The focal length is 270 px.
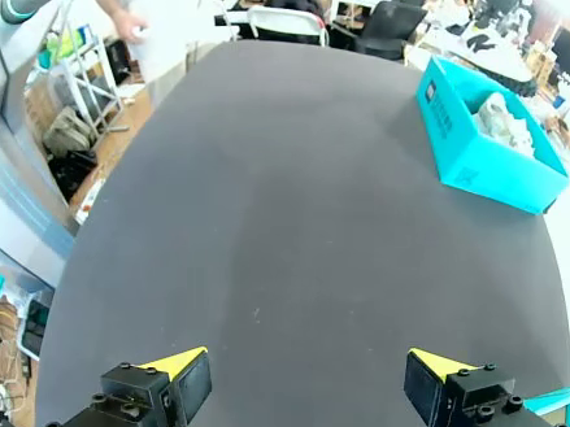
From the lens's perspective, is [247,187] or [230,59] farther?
[230,59]

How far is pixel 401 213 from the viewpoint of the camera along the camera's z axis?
1.386 ft

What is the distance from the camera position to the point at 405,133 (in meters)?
0.552

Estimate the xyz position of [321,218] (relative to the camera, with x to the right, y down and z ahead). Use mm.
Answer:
(55, 8, 410)

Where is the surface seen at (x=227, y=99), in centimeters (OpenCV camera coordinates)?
(-13.7, -27.2, 59.7)

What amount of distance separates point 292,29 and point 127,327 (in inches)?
59.31

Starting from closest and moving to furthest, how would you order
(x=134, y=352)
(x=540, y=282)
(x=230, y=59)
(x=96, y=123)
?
1. (x=134, y=352)
2. (x=540, y=282)
3. (x=230, y=59)
4. (x=96, y=123)

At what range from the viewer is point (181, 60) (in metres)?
0.896

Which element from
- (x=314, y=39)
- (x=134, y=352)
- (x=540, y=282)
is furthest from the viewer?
(x=314, y=39)

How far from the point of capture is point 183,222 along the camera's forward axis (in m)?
0.401

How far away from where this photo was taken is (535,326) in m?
0.301

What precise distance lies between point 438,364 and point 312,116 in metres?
0.552

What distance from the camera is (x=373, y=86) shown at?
66.7 cm

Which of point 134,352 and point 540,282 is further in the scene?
point 540,282

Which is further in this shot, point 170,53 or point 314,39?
point 314,39

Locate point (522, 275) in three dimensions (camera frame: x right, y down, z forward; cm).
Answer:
(44.5, 9.9, 36.0)

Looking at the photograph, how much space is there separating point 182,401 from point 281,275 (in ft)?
0.935

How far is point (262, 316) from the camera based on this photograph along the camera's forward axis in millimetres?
325

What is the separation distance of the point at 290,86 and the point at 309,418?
2.225 ft

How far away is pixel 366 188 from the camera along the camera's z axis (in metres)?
0.449

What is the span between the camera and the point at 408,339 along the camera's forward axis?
1.004 ft

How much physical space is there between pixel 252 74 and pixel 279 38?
898 millimetres

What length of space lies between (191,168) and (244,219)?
6.08 inches
